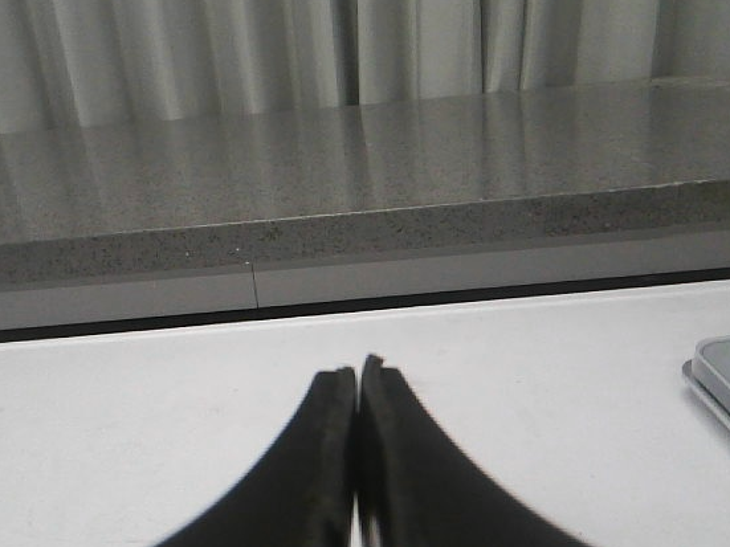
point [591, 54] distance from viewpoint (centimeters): 115.3
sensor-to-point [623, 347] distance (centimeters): 50.5
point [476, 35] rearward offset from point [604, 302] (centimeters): 52.3
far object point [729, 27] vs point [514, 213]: point [729, 27]
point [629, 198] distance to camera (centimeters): 55.7
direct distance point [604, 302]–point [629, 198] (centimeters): 9.3
